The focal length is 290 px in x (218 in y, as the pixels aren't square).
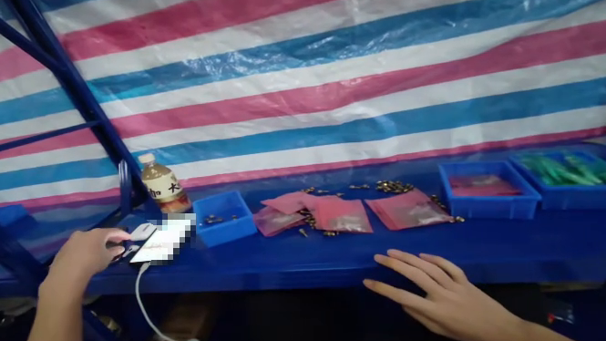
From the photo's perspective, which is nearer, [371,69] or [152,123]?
[371,69]

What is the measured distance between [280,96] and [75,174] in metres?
0.657

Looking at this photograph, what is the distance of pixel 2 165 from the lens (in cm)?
73.0

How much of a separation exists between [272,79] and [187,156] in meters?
0.357

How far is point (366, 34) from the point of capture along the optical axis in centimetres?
59.0

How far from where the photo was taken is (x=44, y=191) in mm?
837

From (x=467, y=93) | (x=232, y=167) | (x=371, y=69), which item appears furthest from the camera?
(x=232, y=167)

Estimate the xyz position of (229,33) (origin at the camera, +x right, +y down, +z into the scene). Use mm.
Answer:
(-157, -383, 597)

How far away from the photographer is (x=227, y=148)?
0.750 m

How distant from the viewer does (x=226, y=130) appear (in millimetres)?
705

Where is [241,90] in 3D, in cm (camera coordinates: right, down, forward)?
(-13.9, -23.8, 63.4)

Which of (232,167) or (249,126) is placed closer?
(249,126)

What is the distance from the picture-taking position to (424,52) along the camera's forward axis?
1.929 ft

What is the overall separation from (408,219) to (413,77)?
0.387m

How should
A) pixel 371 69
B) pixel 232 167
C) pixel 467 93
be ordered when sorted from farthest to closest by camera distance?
pixel 232 167 → pixel 467 93 → pixel 371 69

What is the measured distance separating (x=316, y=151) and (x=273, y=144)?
0.113m

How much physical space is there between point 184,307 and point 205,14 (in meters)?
1.037

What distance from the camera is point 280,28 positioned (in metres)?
0.574

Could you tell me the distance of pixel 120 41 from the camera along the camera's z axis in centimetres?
59.9

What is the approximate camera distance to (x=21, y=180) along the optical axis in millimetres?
763

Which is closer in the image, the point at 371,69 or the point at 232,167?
the point at 371,69

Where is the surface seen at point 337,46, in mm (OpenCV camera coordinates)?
(65, -329, 596)

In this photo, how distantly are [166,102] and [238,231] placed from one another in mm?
474
